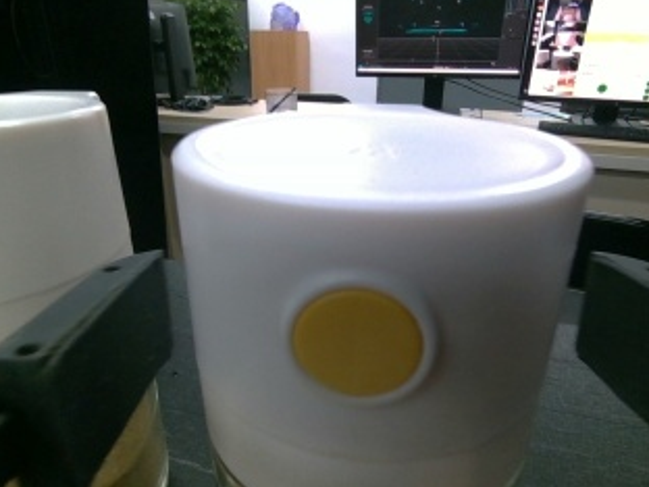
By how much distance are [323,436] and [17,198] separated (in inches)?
2.74

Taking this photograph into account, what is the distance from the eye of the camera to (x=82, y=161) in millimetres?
93

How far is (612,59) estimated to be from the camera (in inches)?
54.12

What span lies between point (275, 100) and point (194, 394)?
1563 millimetres

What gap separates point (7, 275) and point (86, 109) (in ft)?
0.122

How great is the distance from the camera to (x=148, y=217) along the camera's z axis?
1.411 metres

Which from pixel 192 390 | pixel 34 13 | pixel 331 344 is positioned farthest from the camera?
pixel 34 13

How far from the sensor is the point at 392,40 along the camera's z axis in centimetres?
161.8

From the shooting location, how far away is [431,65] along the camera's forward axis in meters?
1.619

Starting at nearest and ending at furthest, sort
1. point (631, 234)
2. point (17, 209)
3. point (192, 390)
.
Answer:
point (17, 209) < point (192, 390) < point (631, 234)

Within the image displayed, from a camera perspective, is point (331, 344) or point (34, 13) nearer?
point (331, 344)

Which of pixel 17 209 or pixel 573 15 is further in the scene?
pixel 573 15

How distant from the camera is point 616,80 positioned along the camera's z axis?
1.392 m

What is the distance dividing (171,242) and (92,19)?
2.512ft

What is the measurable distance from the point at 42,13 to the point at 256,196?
1552 millimetres

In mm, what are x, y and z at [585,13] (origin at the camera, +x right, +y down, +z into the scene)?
(803, -707, 1358)

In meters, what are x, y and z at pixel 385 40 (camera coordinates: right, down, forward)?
(0.224, -0.737, 1.624)

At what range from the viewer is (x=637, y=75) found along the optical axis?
53.87 inches

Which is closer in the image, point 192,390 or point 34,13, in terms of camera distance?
point 192,390

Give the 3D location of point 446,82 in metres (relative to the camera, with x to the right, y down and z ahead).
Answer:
(0.466, -0.616, 1.708)

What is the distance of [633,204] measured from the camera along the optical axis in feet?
4.202

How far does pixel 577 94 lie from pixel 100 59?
1462 millimetres

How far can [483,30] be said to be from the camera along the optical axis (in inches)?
59.93
